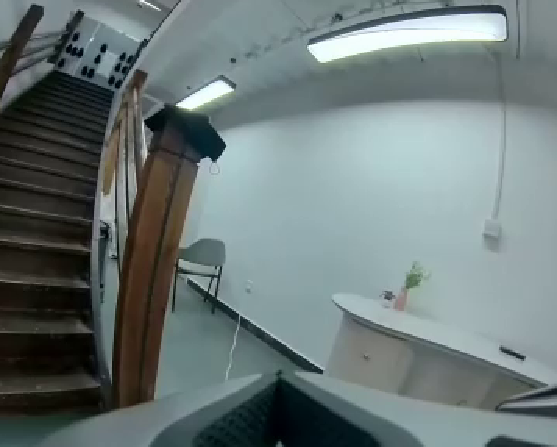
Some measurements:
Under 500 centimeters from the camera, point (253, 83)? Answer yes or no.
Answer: Yes
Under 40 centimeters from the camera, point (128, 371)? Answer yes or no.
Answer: No
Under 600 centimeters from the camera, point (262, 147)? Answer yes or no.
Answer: Yes
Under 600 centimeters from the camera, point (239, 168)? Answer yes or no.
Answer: Yes
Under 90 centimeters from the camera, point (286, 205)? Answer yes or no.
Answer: No
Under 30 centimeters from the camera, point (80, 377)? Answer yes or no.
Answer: No
